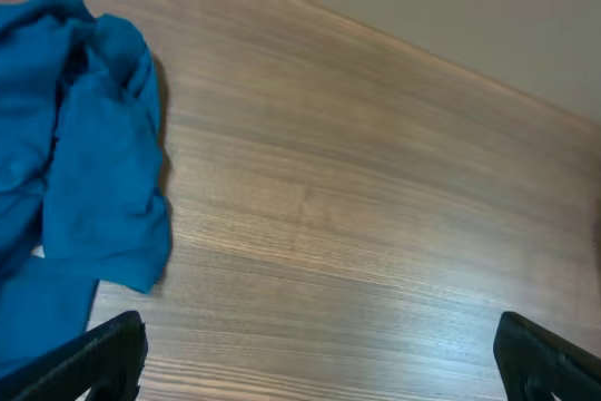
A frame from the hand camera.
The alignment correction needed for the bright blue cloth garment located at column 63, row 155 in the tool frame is 0.24 metres to the left and 0.04 metres down.
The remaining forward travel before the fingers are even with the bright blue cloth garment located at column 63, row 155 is 0.25 metres.
